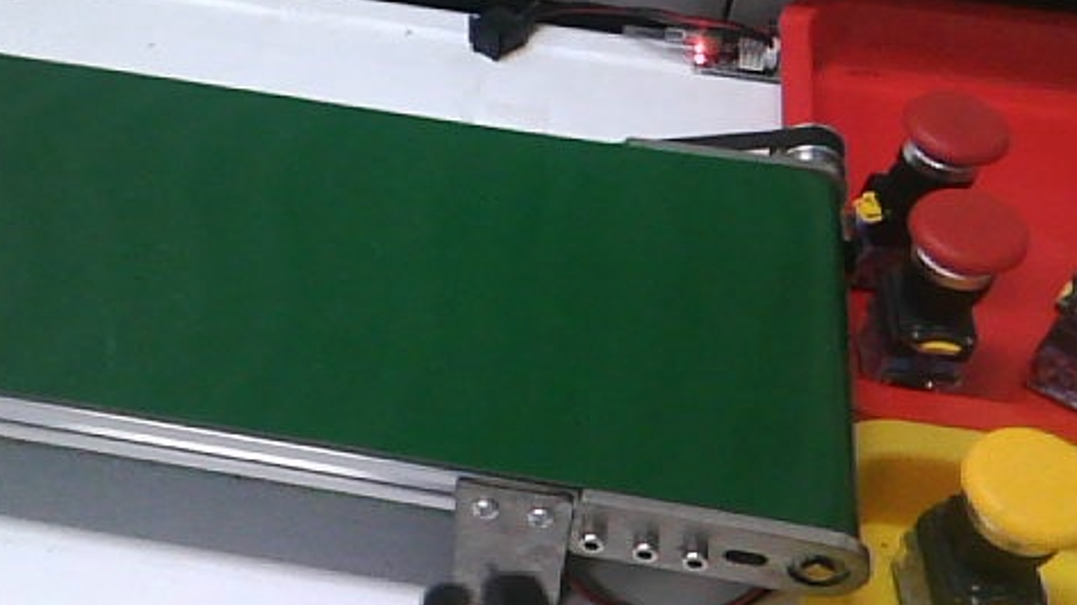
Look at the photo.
The true width of the red button near 959,128 is 3.5 cm.
From the viewpoint of this photo, the red button near 959,128 is 40.1 cm away.
